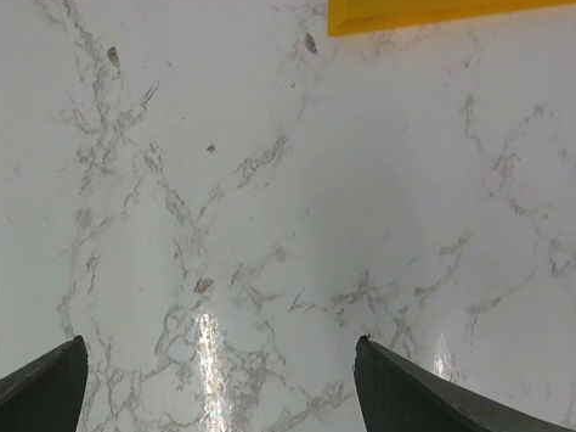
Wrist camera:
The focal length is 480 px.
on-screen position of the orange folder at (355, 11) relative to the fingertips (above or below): Above.
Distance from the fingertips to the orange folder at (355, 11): 20.9 centimeters.
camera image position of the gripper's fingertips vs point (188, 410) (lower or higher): Higher.
